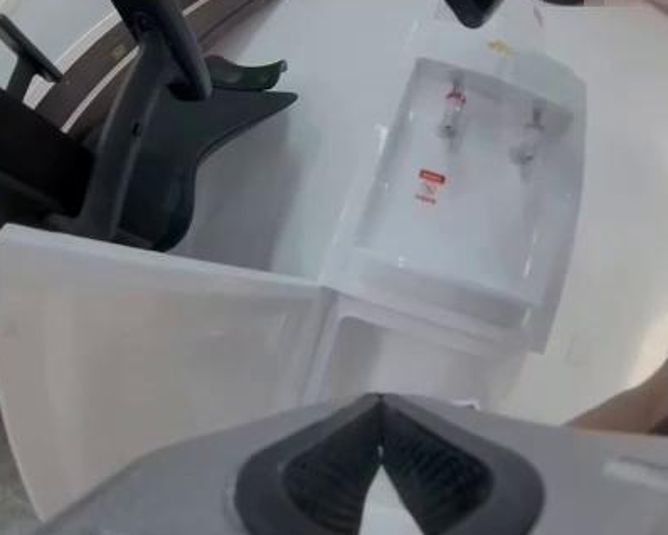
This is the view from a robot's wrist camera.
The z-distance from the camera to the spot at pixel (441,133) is 29.9 cm.
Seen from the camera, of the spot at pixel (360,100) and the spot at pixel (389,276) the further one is the spot at pixel (360,100).
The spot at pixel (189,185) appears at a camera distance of 47.3 cm.
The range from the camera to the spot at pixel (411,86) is 28.9 cm.
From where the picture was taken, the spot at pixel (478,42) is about 25.4 cm away.
